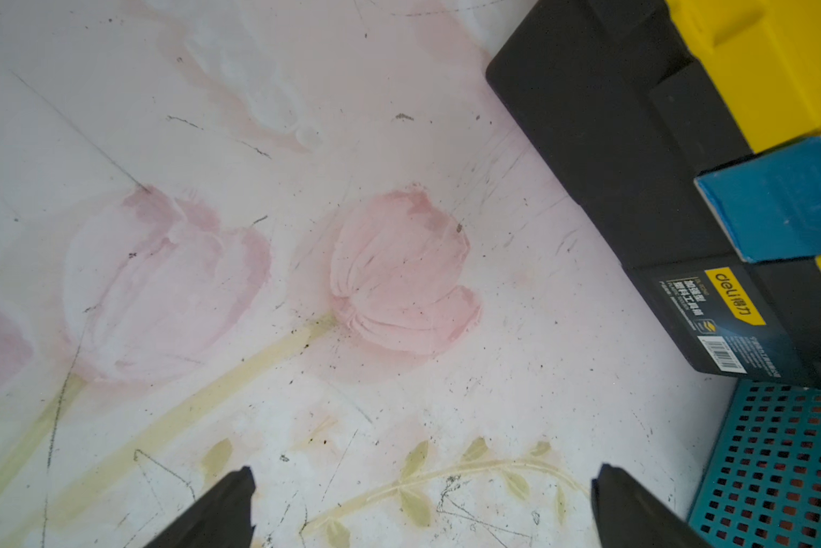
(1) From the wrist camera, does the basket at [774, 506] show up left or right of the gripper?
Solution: Right
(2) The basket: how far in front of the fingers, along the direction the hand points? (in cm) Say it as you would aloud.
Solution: Eleven centimetres
